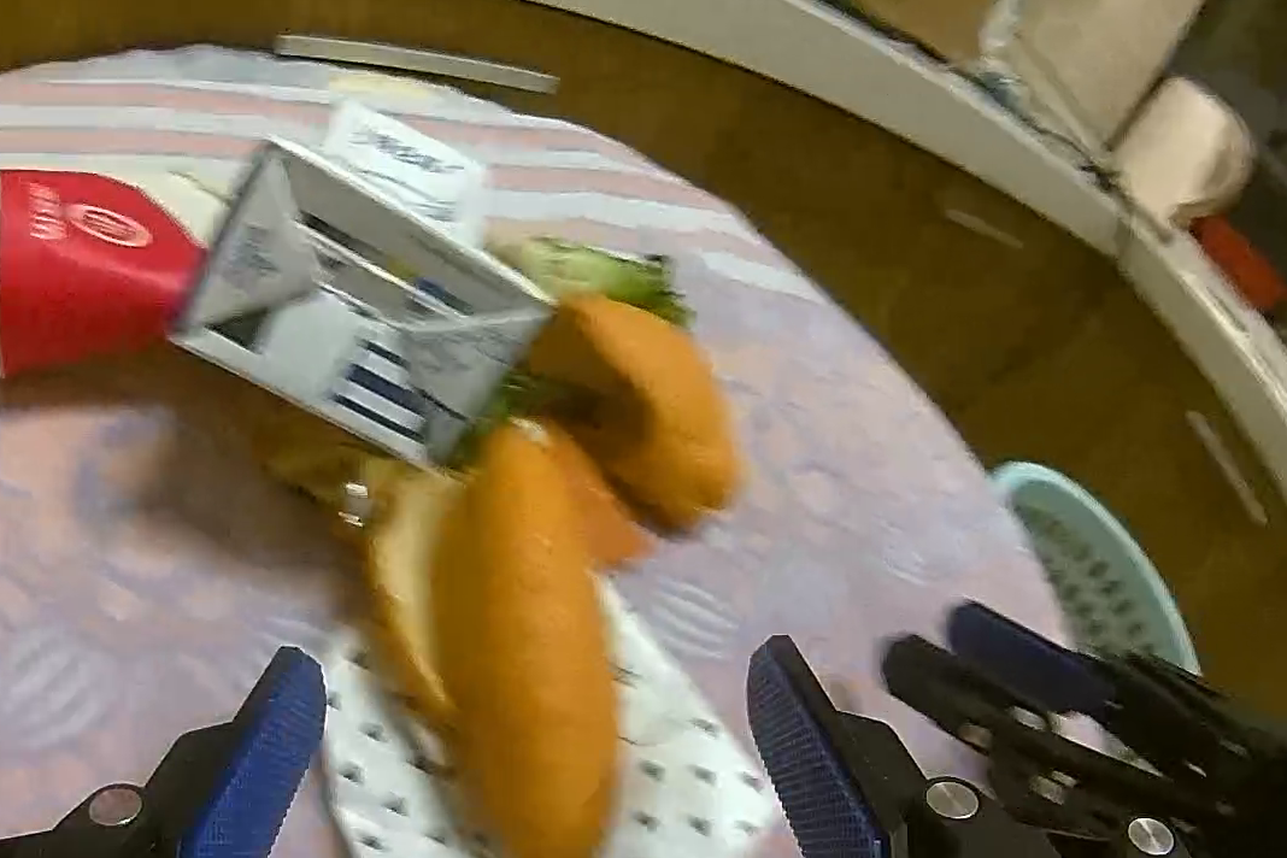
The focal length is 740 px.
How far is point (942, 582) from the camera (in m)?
0.242
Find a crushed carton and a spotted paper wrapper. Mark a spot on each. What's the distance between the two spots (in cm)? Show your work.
Crushed carton: at (350, 298), depth ~ 11.8 cm
Spotted paper wrapper: at (663, 828), depth ~ 14.1 cm
Offset in the image plane ~ 11.8 cm
Depth offset = 14.1 - 11.8 = 2.3 cm
Distance = sqrt(offset in the image plane**2 + depth offset**2) = sqrt(11.8**2 + 2.3**2) = 12.0 cm
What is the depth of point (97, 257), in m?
0.136
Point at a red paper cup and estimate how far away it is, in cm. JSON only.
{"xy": [72, 274], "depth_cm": 13.3}
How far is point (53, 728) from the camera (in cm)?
11.5
